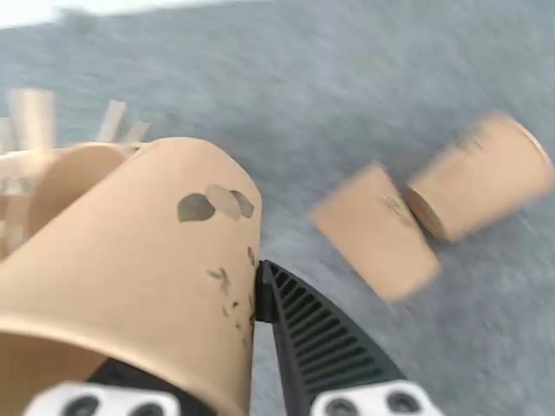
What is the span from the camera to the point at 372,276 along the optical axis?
0.986ft

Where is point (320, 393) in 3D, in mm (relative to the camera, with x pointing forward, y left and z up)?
(81, -7, -38)

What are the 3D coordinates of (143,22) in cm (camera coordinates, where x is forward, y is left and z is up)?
(41.8, 15.1, 19.8)

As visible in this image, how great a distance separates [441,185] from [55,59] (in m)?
0.41

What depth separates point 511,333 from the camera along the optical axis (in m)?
0.32

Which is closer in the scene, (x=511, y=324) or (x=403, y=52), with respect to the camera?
(x=511, y=324)

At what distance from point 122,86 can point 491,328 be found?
40.8cm

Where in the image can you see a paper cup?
(131,287)

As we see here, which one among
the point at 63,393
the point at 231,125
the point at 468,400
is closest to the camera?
the point at 63,393

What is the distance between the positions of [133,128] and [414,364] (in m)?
0.33

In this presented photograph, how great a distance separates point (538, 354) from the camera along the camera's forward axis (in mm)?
310

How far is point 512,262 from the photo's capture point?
329 mm

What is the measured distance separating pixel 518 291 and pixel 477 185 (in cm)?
10.3

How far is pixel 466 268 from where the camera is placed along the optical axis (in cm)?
33.0

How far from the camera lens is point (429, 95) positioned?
0.37m

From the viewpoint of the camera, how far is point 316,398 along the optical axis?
0.08 metres

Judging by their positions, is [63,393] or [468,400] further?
[468,400]

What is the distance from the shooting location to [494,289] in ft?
1.06
